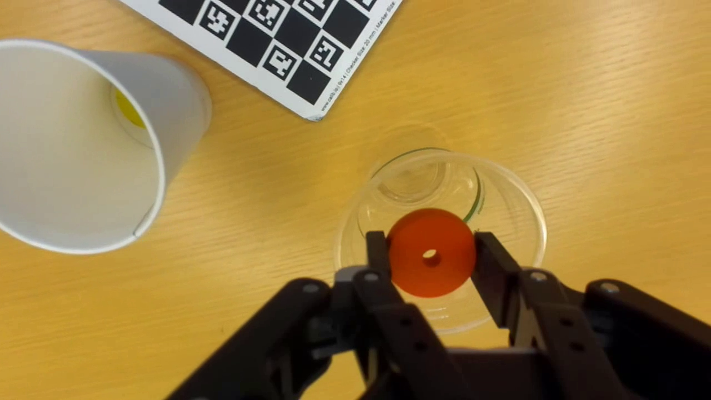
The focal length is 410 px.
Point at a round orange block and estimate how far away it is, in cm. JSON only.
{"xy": [430, 239], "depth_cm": 16.1}
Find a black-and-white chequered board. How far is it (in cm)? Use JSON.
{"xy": [292, 45], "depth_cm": 23.7}
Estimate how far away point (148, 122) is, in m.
0.16
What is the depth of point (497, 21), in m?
0.24
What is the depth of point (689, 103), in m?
0.26
